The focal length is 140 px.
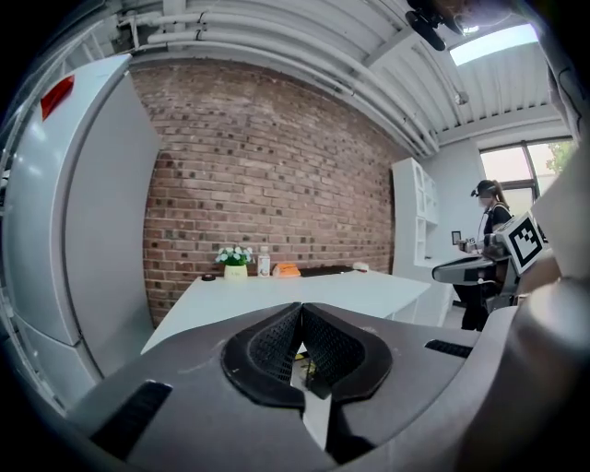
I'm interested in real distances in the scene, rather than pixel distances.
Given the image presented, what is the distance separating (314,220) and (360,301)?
2.110 feet

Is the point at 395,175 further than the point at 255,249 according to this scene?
Yes

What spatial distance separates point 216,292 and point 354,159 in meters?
1.48

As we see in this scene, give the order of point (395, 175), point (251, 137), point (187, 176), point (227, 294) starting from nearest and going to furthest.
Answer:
point (227, 294) → point (187, 176) → point (251, 137) → point (395, 175)

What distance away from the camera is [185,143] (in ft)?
2.04

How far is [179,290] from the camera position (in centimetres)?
62.8

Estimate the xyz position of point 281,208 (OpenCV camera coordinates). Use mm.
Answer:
(-116, -170, 901)

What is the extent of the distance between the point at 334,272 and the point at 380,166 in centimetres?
134.8

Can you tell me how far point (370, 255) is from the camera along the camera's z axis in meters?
1.30

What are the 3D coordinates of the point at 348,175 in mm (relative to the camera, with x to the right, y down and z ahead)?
(437, -531, 1161)

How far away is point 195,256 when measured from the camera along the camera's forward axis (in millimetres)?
680

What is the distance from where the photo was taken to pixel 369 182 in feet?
4.24

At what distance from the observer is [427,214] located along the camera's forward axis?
1.34 meters

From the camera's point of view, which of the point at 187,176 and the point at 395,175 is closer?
the point at 187,176

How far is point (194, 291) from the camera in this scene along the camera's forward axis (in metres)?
0.48

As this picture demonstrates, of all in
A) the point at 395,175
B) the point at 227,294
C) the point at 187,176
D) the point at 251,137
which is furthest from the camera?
the point at 395,175

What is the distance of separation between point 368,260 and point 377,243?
0.723ft

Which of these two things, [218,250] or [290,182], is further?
[290,182]

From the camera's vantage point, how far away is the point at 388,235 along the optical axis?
4.764 feet

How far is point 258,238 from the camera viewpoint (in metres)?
0.84

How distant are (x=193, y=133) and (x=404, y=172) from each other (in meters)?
1.97

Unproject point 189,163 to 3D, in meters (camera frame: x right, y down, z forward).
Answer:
(-0.648, -0.420, 0.646)

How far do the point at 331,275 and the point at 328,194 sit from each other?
610mm
